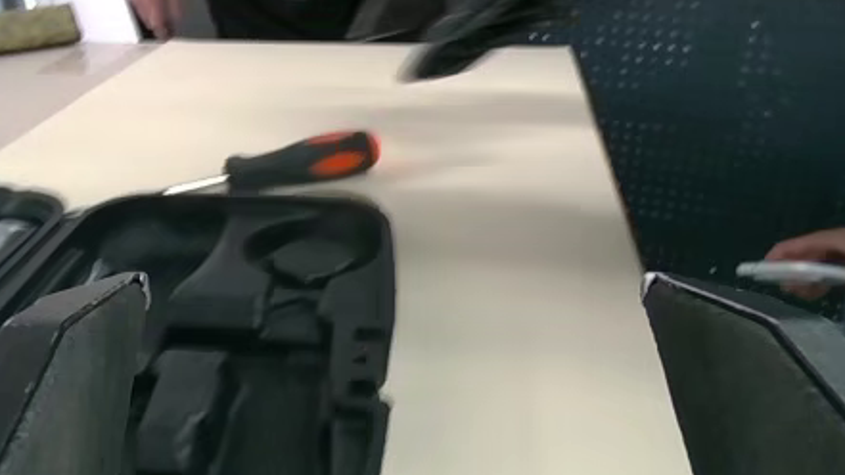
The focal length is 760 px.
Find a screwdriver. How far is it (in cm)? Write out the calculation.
Position in the image: (342, 154)
Opposite edges: (202, 178), (378, 149)
Apparent size = sqrt((378 - 202)^2 + (178 - 149)^2) = 178 px
True size: about 9.7 cm
Depth = focal length * true size / apparent size = 760 * 9.7 / 178 = 41.4 cm
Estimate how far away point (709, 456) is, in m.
0.09
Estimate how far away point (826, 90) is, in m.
0.89
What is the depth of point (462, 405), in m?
0.25
